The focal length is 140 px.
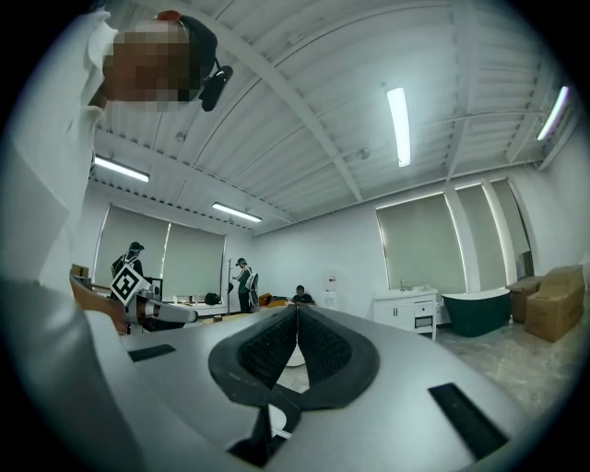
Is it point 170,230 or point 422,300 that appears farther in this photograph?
point 170,230

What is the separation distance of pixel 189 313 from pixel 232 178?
101.99 inches

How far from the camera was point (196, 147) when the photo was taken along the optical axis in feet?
4.92

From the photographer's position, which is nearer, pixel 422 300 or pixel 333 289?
pixel 422 300

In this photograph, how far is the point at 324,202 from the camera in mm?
3258

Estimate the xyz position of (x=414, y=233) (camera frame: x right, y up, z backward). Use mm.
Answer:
(2262, 61, -2265)

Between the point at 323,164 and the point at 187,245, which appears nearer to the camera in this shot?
the point at 323,164

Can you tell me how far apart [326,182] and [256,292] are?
10.144 ft

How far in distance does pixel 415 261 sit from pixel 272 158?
3.10m

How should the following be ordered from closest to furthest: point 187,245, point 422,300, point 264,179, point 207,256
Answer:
point 422,300 < point 264,179 < point 187,245 < point 207,256

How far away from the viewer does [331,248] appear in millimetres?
3197

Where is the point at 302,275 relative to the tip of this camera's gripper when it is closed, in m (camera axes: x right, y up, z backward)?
(0.111, -0.924, -3.353)

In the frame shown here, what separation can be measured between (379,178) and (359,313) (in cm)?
272.1

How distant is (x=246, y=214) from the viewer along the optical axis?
9.569ft

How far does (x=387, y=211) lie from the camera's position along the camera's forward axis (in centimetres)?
266.3

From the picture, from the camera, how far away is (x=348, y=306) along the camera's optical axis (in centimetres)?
265.3

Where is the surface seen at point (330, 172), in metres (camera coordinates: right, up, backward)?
(0.555, 1.120, -2.277)

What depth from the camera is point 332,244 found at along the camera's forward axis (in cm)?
321.2

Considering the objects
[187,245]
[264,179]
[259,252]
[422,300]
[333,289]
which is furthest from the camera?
[259,252]

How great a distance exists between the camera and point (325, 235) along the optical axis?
11.024ft

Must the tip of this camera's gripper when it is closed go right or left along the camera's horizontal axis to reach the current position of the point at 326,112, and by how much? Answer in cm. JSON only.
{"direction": "right", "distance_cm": 32.8}

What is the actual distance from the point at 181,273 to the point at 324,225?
4.08 metres

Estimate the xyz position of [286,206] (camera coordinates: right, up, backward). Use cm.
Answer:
(-31.0, 76.4, -339.3)

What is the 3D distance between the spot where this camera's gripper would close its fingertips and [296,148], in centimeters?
212.3

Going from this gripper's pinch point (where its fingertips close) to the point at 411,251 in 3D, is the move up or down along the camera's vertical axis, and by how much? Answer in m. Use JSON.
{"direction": "down", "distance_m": 0.224}

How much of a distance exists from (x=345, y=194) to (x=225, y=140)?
2.49m

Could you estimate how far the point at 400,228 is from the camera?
2.45 m
